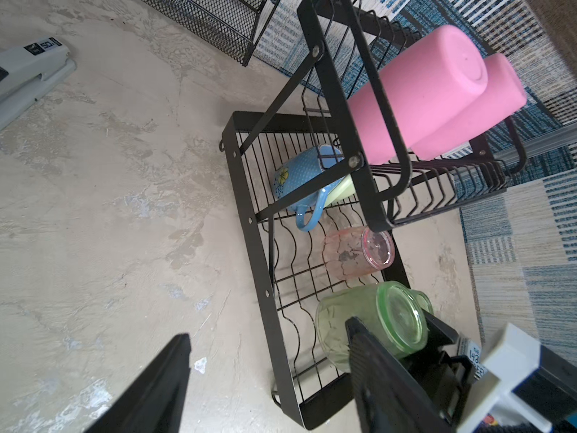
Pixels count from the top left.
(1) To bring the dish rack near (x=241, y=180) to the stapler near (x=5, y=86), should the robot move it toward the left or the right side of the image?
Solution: left
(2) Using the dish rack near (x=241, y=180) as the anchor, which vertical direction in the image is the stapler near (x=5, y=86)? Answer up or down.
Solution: up
